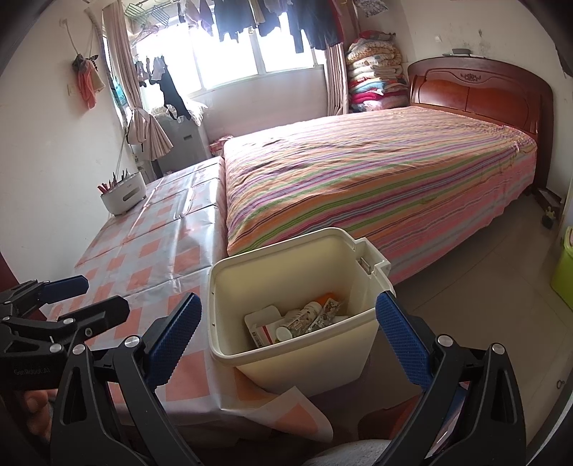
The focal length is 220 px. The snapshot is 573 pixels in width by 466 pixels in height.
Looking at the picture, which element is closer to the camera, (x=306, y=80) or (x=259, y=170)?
(x=259, y=170)

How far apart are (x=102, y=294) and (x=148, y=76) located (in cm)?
198.2

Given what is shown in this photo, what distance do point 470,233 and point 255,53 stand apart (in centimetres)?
292.5

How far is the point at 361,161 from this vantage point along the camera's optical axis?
1.805ft

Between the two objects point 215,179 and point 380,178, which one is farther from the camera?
point 215,179

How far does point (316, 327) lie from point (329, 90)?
117.96 inches

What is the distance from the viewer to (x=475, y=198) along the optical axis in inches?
23.25

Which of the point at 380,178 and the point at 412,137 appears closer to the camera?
the point at 380,178

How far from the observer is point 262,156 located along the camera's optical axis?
0.816 m

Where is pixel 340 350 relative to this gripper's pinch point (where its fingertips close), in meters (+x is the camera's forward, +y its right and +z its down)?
(0.110, 0.063, 0.106)

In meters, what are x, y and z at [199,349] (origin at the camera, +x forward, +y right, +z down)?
(0.208, -0.099, 0.128)

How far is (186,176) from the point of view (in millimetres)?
897

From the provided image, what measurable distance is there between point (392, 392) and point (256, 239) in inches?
20.69

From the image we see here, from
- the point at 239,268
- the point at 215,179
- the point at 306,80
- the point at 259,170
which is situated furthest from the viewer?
the point at 306,80

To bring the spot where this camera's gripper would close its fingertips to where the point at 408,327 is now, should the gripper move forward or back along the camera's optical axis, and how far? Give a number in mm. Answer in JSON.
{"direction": "back", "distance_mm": 55}

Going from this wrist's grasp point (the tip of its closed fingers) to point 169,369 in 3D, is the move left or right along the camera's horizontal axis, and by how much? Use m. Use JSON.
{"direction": "left", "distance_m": 0.050}

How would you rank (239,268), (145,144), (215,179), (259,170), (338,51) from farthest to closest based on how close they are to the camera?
(338,51)
(145,144)
(215,179)
(259,170)
(239,268)

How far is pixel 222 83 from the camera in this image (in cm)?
217.0

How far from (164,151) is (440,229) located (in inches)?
80.12

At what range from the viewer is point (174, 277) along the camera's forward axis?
325mm

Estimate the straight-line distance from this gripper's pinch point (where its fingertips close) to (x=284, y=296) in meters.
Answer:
0.255

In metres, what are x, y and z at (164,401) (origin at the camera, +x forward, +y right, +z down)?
(0.153, -0.129, 0.175)

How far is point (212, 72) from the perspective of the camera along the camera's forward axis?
81.44 inches

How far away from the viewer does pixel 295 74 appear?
233.3cm

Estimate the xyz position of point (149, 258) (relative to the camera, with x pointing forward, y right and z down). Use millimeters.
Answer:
(393, -290, 51)

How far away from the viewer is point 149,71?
4.070 feet

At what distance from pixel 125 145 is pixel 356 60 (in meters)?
2.656
